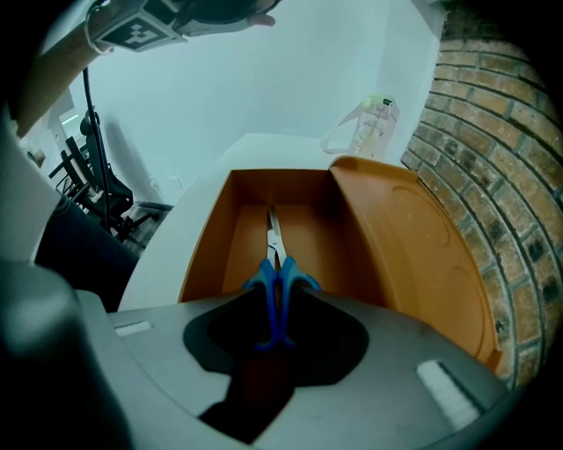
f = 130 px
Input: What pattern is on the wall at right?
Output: Rows of bricks
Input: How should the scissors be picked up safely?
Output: By the handles, not the blades
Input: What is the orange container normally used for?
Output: It is used for storing things.
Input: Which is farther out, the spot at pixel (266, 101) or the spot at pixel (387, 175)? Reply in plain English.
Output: That's the spot at pixel (266, 101).
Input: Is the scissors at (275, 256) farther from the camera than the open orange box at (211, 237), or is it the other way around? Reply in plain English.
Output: The scissors is farther.
